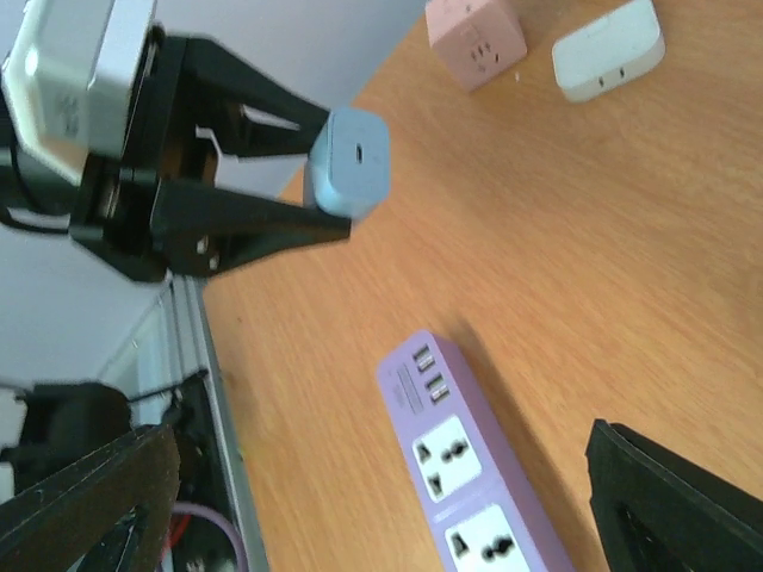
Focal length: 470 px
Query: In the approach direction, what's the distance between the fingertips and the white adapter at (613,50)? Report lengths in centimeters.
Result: 26.5 cm.
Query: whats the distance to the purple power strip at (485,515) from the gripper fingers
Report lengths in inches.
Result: Approximately 6.2 in.
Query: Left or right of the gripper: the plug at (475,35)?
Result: right
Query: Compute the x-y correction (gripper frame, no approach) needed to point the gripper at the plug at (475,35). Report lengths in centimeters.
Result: Aligning the claw with the plug at (475,35) in the gripper frame takes 7.1 cm to the right and 8.7 cm up.
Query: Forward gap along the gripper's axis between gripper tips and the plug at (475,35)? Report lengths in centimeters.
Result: About 33.6 cm along the axis.
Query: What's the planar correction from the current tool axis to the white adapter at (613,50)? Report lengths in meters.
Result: Go 0.149 m to the right and 0.076 m up.
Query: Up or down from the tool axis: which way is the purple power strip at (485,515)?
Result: Move down.
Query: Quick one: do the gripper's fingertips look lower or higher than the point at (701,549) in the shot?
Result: The gripper's fingertips are higher in the shot.
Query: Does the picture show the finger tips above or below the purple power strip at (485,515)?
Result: In the picture, the finger tips are above the purple power strip at (485,515).
